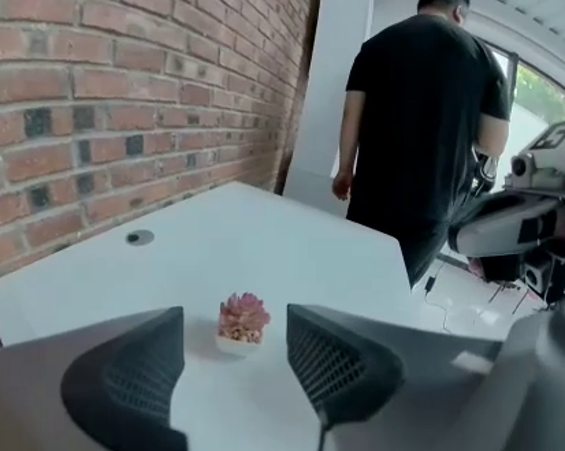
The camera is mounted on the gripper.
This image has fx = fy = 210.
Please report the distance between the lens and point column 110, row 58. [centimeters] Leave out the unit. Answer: 20.1
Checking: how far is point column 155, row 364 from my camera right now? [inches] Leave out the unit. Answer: 2.8
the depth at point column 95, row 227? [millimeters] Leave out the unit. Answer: 304
